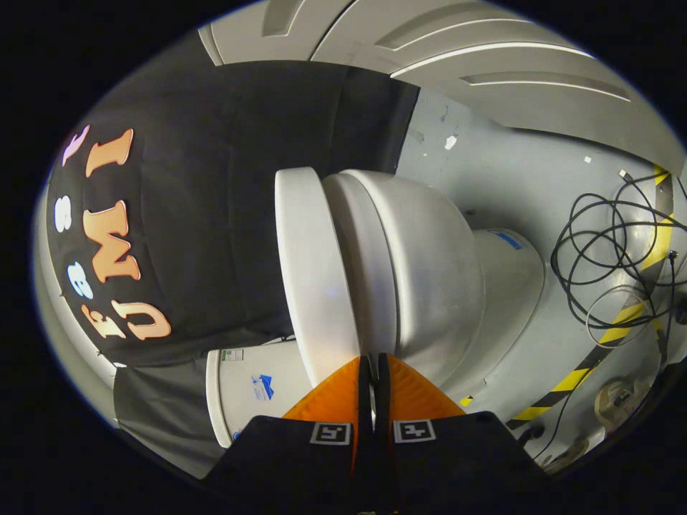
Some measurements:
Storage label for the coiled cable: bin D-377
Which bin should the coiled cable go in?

Bin D-377

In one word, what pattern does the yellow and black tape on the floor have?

Striped

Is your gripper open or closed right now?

Closed, or very nearly

Does the gap between the lens and the toilet lid seen at (309, 279) exceed 30 centimetres? Return a boolean.

False

How far apart are the toilet lid seen at (309, 279) and the spot at (529, 140) in real space, point to point? Use cm. Tell me briefly.

Around 59.7 centimetres, point to point.

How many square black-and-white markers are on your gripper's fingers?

There are two square markers.

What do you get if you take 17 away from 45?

28

